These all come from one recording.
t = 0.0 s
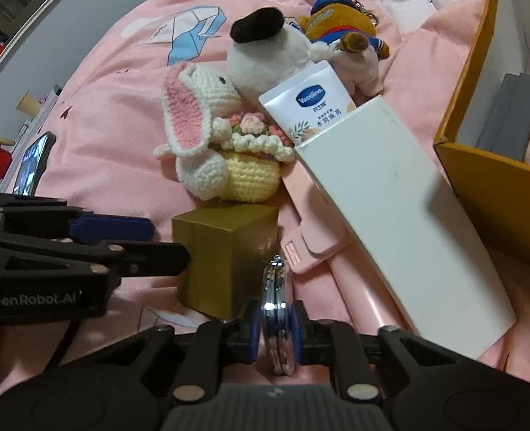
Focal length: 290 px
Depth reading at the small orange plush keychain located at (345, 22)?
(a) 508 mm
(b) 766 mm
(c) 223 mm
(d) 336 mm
c
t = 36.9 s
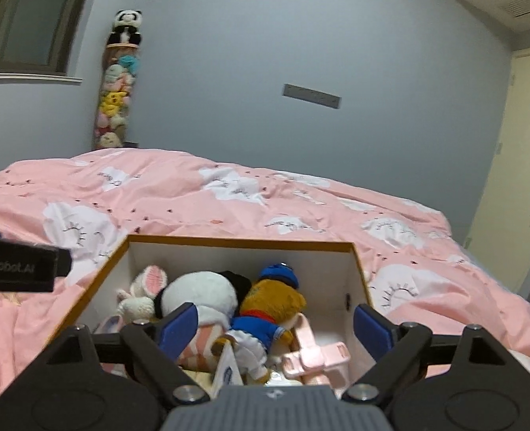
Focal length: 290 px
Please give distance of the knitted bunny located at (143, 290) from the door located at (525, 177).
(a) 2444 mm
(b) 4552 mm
a
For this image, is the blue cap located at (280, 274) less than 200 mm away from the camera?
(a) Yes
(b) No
b
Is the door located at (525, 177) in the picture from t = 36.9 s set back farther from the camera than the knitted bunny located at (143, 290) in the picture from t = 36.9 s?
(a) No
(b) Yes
b
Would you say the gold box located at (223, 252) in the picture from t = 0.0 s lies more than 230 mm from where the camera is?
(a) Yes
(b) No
b
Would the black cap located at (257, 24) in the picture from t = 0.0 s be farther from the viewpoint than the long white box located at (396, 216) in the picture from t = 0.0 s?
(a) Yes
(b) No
a
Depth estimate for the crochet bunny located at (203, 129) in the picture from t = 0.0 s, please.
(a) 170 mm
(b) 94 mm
a
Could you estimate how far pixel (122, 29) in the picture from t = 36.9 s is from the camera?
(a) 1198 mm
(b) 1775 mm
b
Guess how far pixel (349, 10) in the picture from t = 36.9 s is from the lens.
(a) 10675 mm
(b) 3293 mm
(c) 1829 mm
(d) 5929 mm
c
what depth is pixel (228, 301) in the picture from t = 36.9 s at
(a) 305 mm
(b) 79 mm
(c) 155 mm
a
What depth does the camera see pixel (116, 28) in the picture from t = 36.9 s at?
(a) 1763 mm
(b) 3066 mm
a
